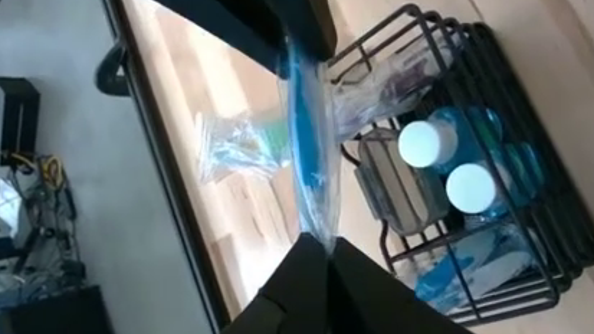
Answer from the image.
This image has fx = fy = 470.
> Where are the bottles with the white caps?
They are in the black wire basket.
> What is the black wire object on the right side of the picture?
A wire basket
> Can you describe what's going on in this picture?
A black gripper is holding a blue item in clear plastic wrapping above a light wooden table. A black wire basket on the table holds white-capped bottles and other items, and another clear plastic package lies nearby. Off to the left, past the table's dark edge, there is a grey floor with some dark equipment and cables.
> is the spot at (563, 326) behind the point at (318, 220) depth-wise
Yes.
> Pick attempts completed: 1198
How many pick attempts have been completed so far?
1198 pick attempts have been completed.
